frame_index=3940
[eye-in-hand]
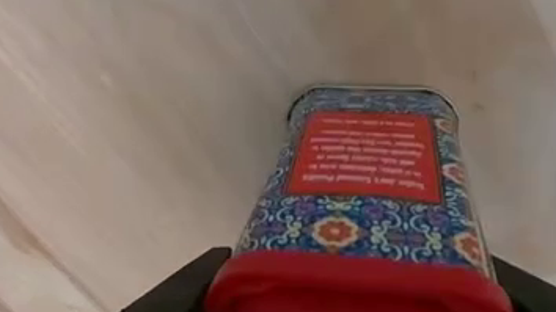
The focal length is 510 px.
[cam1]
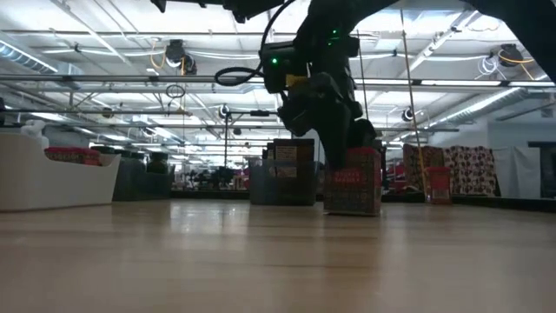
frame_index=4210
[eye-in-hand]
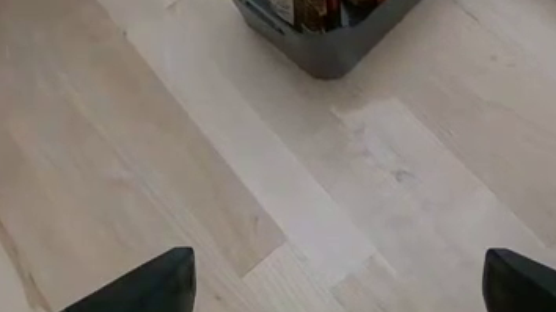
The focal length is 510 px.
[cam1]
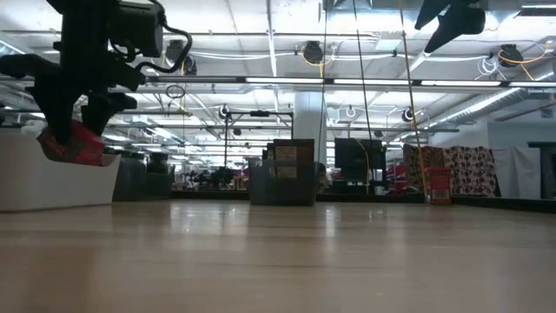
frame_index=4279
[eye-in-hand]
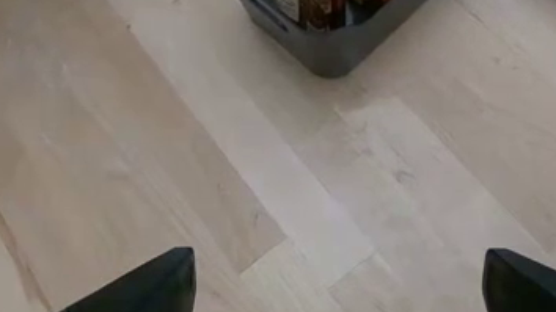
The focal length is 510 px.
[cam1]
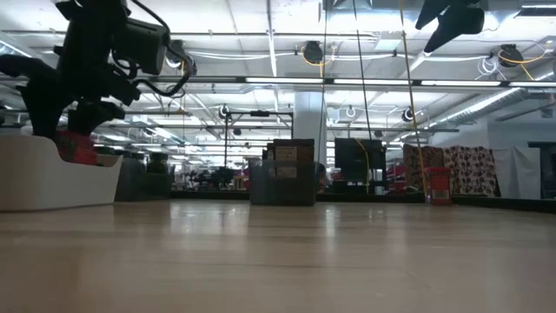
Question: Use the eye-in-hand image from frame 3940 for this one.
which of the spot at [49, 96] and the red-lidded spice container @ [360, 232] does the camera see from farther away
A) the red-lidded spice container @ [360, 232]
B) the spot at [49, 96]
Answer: B) the spot at [49, 96]

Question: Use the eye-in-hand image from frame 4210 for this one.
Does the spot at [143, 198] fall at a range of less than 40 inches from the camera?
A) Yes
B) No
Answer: A) Yes

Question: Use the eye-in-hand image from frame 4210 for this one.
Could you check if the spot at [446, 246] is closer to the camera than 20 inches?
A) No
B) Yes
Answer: B) Yes

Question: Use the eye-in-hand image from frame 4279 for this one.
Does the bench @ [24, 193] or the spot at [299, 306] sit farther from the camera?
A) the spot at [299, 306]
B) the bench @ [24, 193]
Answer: B) the bench @ [24, 193]

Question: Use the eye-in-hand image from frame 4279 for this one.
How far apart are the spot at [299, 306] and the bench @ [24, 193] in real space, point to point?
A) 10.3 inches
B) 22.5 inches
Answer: A) 10.3 inches

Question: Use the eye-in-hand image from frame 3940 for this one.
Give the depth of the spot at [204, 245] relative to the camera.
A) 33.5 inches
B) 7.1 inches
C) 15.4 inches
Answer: B) 7.1 inches

